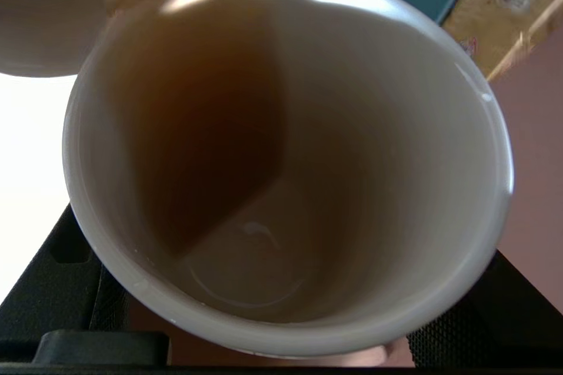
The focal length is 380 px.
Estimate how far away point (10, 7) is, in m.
0.180
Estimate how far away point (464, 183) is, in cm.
7.5
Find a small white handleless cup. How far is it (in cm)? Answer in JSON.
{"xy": [287, 164], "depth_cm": 13.7}
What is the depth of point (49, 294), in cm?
7.1
